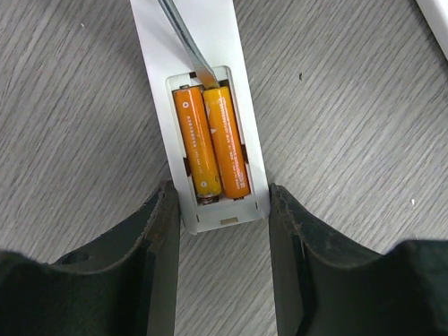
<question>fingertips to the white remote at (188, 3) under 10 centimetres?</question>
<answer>Yes</answer>
